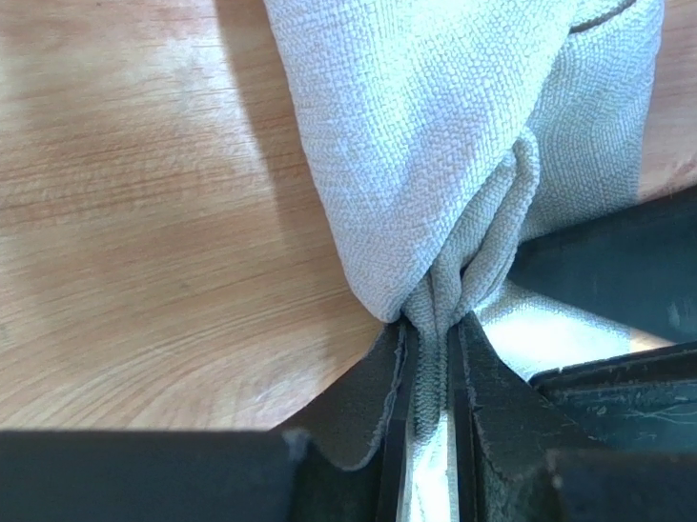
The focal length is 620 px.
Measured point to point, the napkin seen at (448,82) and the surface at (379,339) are 5.0 cm apart.
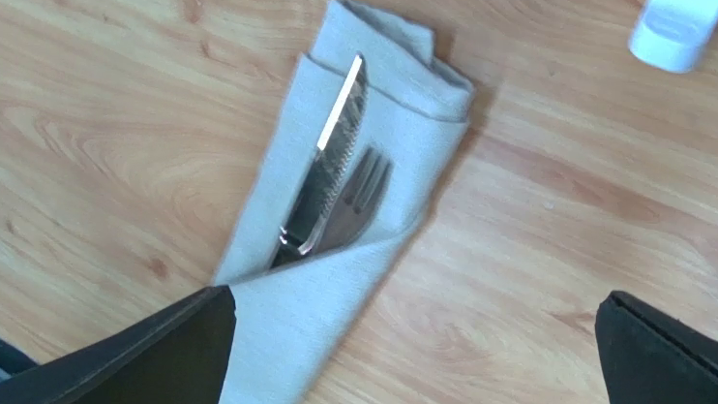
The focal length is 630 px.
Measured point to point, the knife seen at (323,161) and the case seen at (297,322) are 9.0 cm apart.
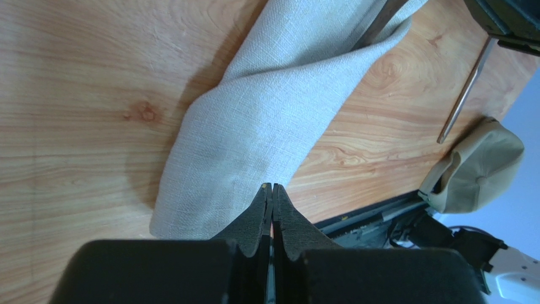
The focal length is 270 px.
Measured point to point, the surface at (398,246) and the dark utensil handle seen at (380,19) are 45.3 cm apart.
